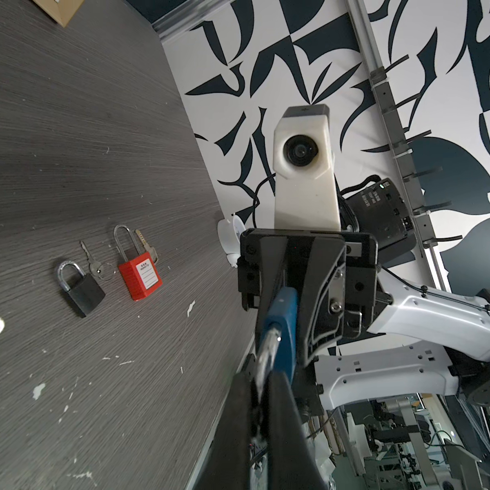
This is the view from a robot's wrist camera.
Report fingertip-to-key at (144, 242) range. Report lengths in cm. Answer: Approximately 33.1cm
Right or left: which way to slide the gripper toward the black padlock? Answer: Left
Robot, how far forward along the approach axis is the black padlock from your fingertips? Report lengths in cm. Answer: Approximately 15.3cm
